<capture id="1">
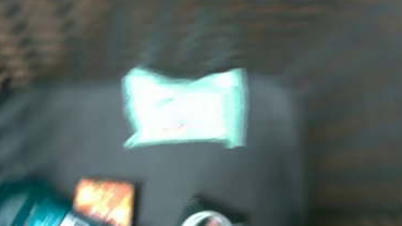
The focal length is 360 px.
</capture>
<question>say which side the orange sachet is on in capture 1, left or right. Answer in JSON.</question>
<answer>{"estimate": "left"}</answer>
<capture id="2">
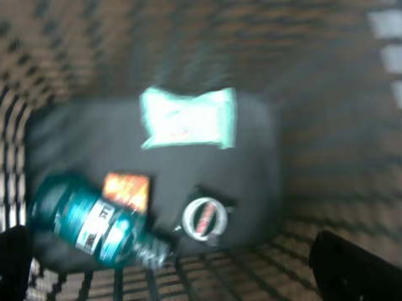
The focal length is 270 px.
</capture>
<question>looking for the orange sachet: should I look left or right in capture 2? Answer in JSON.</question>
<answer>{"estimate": "left"}</answer>
